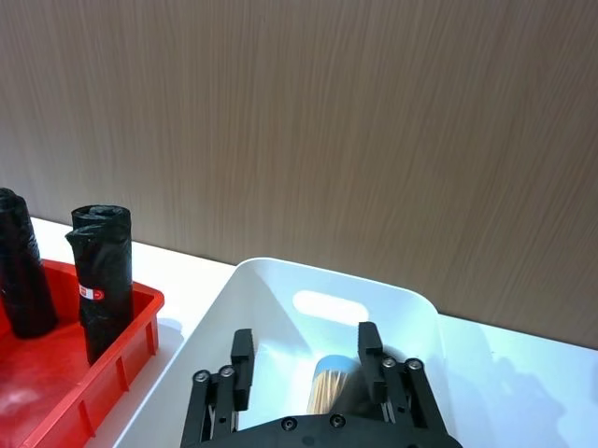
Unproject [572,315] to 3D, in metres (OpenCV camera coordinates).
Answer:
(0.350, 0.117, 0.464)

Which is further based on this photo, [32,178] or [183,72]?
[32,178]

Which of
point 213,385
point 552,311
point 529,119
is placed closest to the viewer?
point 213,385

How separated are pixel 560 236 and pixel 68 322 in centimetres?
57.0

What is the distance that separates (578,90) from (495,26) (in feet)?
0.336

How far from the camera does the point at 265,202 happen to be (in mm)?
490

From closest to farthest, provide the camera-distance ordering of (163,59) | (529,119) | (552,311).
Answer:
(529,119) → (163,59) → (552,311)

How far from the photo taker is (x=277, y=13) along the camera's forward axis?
15.02 inches

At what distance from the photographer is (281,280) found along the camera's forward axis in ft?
1.241

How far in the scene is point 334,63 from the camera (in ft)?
1.286

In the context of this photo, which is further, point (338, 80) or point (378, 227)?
point (378, 227)

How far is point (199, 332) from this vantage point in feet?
0.950

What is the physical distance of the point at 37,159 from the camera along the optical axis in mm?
538

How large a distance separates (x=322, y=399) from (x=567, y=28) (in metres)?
0.402

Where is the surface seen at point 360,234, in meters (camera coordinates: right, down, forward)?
(0.082, 0.013, 0.482)

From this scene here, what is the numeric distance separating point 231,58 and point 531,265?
433 mm

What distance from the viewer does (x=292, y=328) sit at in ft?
1.326

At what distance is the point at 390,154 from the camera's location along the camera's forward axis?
0.424 metres

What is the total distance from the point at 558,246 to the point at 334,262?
268 mm

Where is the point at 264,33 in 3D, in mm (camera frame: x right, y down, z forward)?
(-35, -206, 393)

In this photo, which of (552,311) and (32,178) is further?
(32,178)

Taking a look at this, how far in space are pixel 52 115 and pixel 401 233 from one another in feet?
1.620

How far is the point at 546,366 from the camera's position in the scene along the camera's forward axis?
448 mm
